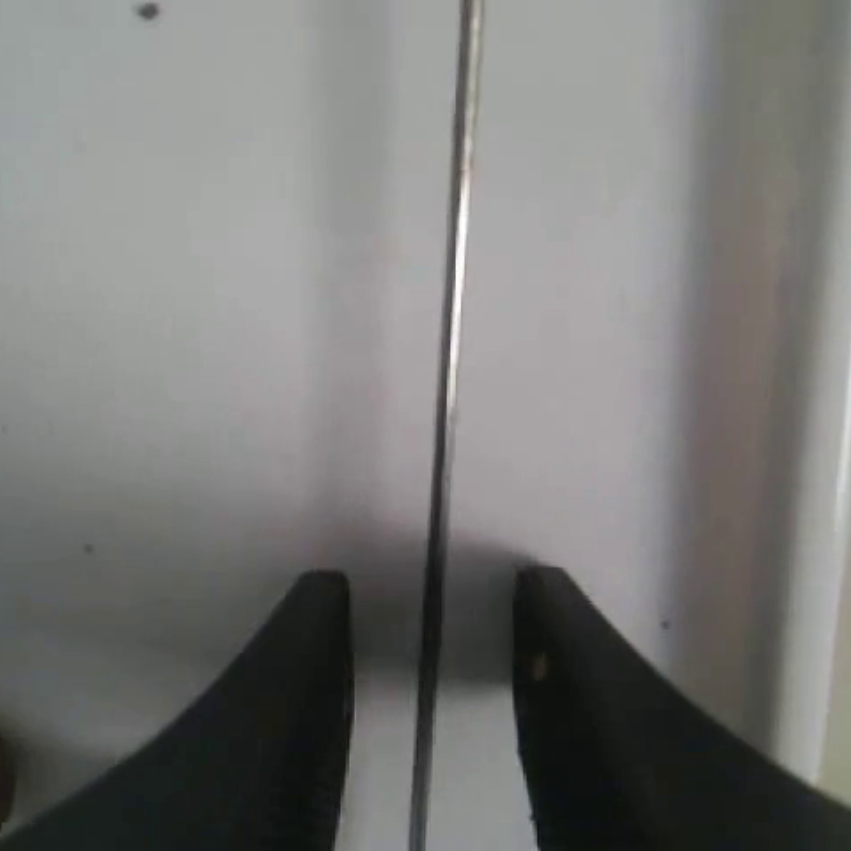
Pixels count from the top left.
**Which way and how far, horizontally and vertically, to line the fingers up with the thin metal skewer?**
Left by 0.001 m, up by 0.005 m.

**Let me know the depth of the thin metal skewer.**
0.120 m.

